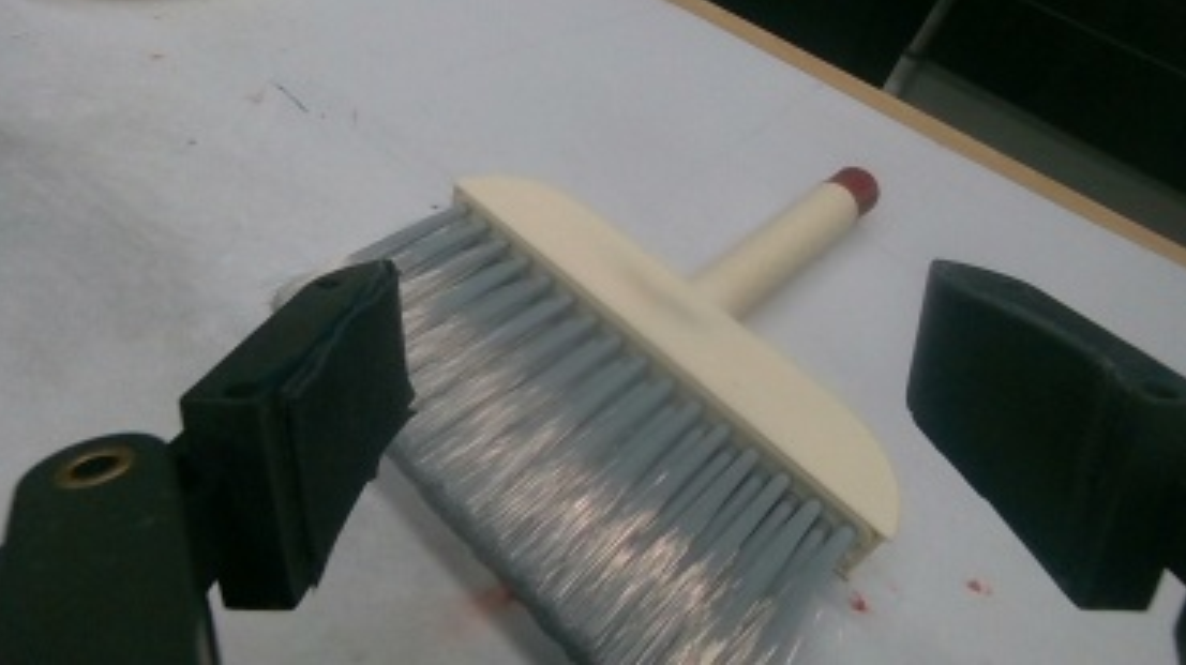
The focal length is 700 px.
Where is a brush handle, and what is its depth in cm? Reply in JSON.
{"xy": [737, 281], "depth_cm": 23.6}
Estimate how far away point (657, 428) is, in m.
0.179
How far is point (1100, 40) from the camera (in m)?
1.380
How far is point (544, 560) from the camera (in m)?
0.149
